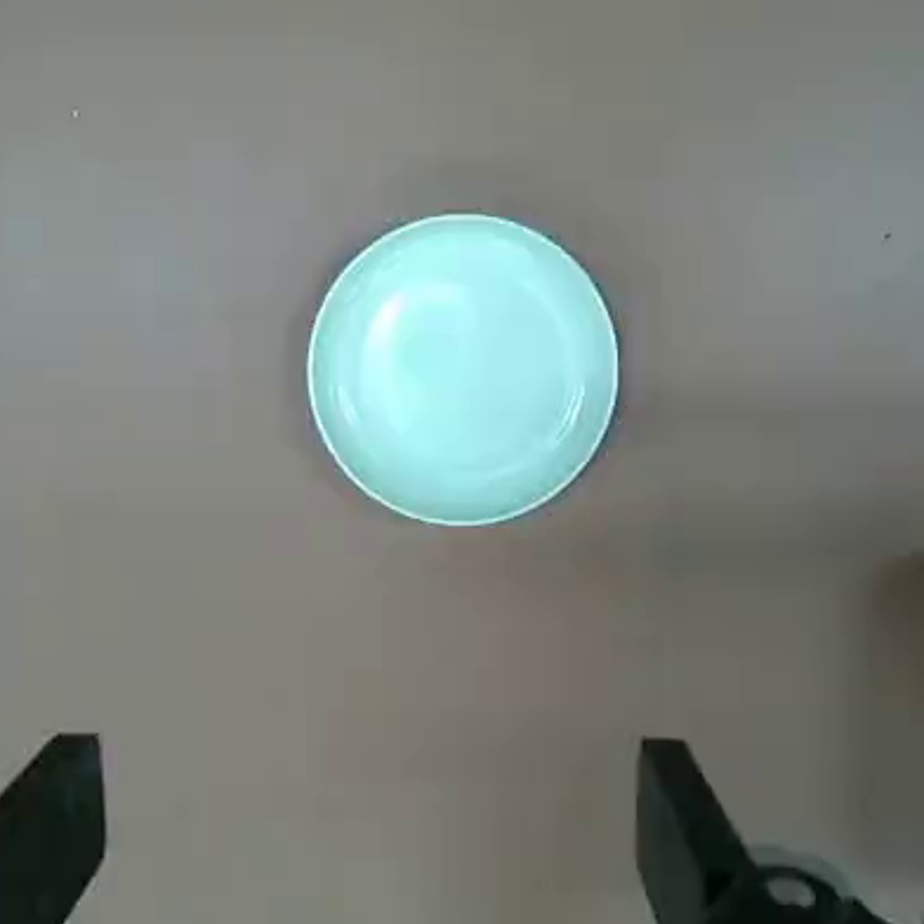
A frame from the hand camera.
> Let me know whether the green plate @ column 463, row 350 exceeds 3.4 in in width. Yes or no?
Yes
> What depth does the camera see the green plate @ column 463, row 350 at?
Roughly 0.602 m
